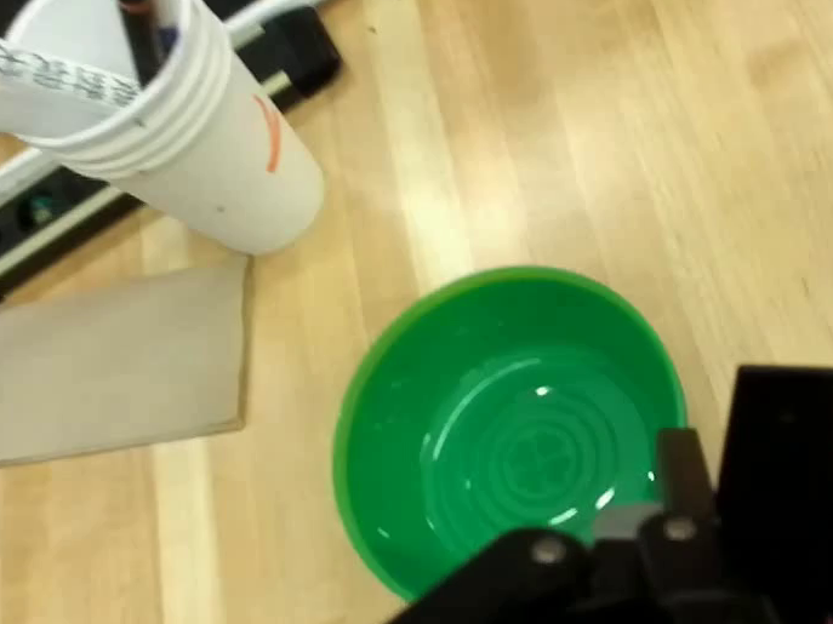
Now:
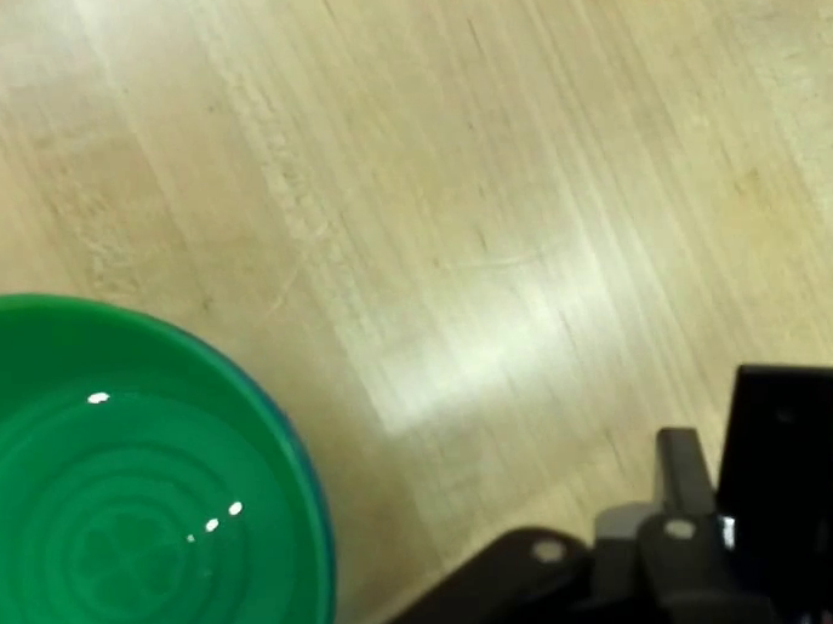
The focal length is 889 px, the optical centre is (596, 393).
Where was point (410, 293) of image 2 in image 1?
[750, 320]
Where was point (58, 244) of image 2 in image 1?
hidden
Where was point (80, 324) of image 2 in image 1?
[559, 287]
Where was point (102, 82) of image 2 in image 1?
[574, 181]
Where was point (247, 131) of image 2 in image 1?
[658, 212]
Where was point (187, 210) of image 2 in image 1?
[611, 258]
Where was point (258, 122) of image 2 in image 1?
[665, 207]
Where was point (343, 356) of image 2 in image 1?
[698, 358]
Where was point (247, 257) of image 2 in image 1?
[644, 289]
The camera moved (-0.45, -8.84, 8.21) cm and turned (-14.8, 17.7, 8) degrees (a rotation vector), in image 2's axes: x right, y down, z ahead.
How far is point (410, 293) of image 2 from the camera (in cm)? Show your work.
Match in image 1: (750, 320)
Lens distortion: small
Without the rotation = (750, 320) rotated by (14.8, -17.7, -8) degrees = (444, 75)
Shift in y = 75 − 293 = -218 px
Pixels from centre = 75 − 393 = -318 px
Depth = (focal length × move down − pixels from centre × move ahead) ÷ shift = (889 × (-8.84) − (-318) × 8.21) ÷ (-218) = (-7858.76 − (-2610.78)) ÷ (-218) = -5247.98 ÷ (-218) = 24.1 cm
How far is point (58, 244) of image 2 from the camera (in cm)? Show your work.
Match in image 1: hidden, so can't triangulate
Depth ≈ 24.0 cm
